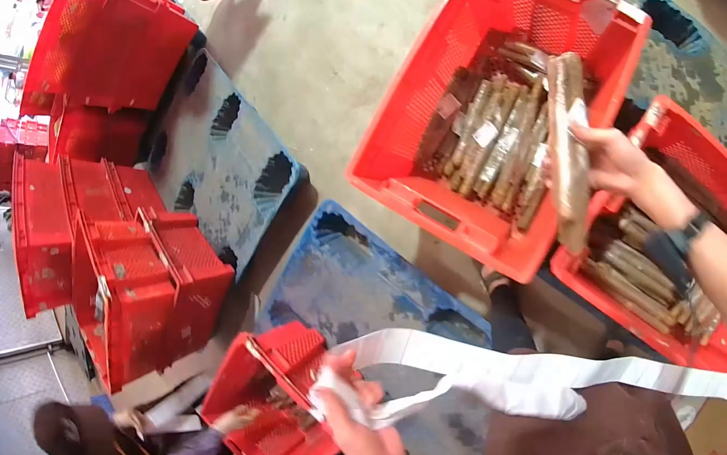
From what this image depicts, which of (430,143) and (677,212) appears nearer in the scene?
(677,212)

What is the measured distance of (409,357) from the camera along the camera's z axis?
0.451 m

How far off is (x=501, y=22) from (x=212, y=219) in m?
1.328

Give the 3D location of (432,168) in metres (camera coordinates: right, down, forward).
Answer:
(0.191, -0.165, 0.929)

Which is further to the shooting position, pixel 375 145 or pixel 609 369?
pixel 375 145

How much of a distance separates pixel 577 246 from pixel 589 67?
641 mm

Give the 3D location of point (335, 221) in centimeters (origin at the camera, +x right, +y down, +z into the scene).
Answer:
(-9.6, -2.0, 115.7)

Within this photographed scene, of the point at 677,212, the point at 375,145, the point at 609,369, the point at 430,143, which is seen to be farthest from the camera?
the point at 430,143

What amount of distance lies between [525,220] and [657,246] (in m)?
0.555

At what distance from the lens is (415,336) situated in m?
0.442

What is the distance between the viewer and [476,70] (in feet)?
2.652

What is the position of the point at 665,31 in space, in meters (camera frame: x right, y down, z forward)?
(0.874, -0.604, 0.580)

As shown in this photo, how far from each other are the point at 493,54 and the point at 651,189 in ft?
2.272

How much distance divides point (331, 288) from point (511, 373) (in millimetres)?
767

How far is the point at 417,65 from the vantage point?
0.656 meters

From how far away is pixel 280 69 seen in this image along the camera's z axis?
53.13 inches

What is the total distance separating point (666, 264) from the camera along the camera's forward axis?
0.261 m

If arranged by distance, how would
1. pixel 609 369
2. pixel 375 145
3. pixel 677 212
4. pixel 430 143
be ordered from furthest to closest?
pixel 430 143
pixel 375 145
pixel 609 369
pixel 677 212

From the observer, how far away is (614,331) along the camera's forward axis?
809mm

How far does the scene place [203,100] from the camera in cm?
136.1

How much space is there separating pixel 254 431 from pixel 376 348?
47.95 inches

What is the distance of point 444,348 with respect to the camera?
1.446 ft

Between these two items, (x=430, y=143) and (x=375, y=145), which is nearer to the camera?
(x=375, y=145)
